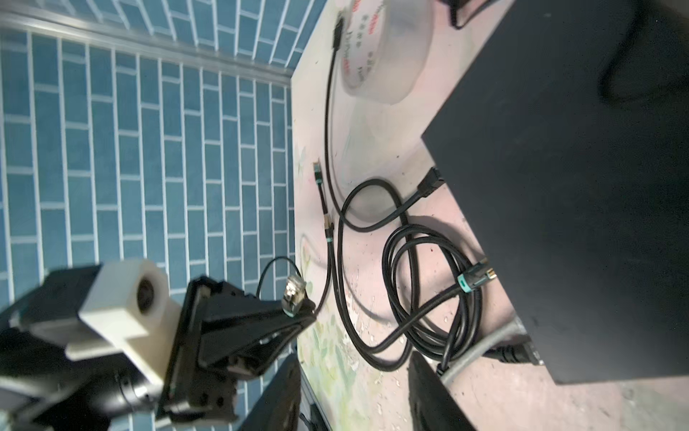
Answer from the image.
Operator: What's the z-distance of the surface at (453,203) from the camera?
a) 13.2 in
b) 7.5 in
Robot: b
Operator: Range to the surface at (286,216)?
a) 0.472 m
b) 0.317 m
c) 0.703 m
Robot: c
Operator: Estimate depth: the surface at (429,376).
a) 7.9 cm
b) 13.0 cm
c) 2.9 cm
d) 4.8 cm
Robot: a
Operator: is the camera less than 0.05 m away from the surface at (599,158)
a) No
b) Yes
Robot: a
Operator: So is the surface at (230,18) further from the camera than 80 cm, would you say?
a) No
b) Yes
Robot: a
